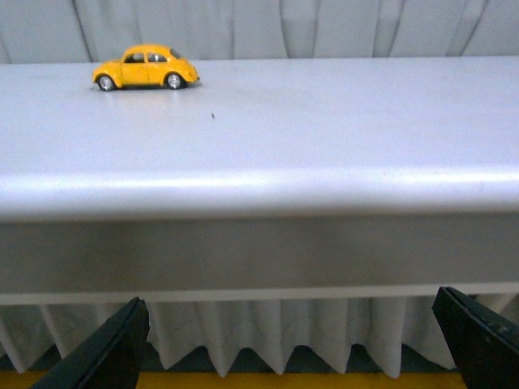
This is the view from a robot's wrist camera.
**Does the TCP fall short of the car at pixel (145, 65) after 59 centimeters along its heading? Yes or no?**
No.

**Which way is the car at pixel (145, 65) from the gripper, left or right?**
It's left for the car at pixel (145, 65).

